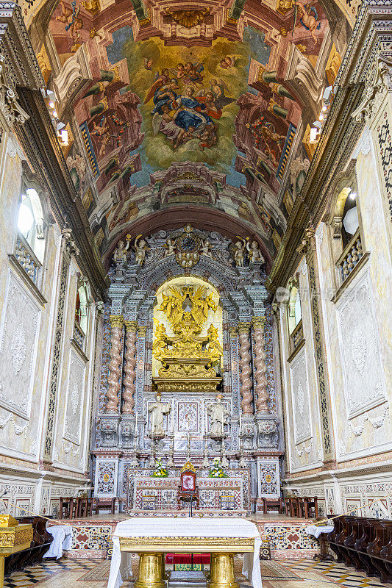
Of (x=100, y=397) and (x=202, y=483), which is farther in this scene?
(x=100, y=397)

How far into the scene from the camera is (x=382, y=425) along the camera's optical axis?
769 cm

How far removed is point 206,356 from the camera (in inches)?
679

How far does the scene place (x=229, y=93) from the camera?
43.7ft

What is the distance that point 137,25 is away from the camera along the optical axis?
37.1 feet

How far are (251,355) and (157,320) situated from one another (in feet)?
11.5

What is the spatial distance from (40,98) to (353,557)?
904 centimetres

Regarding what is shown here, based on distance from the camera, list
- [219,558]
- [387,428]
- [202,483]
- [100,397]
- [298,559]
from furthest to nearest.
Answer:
[100,397]
[202,483]
[298,559]
[387,428]
[219,558]

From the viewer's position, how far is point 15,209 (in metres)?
8.55

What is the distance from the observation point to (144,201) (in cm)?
1756

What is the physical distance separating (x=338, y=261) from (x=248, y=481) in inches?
299

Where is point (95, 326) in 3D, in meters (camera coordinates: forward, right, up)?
(16.48, -3.17, -1.04)

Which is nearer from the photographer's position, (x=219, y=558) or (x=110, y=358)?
(x=219, y=558)

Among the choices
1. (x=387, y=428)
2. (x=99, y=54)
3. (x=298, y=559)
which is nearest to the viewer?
(x=387, y=428)

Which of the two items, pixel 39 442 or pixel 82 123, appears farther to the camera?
pixel 82 123

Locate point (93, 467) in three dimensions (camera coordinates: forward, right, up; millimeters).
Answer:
(15539, -3052, -5171)

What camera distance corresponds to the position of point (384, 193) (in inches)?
296

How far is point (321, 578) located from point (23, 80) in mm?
8709

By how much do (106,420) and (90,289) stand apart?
4027mm

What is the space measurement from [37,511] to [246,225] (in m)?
11.6

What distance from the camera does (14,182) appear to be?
28.3ft

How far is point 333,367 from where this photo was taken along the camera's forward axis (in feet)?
35.0

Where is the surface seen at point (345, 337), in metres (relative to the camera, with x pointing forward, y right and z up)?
(9.95, 2.85, -0.84)
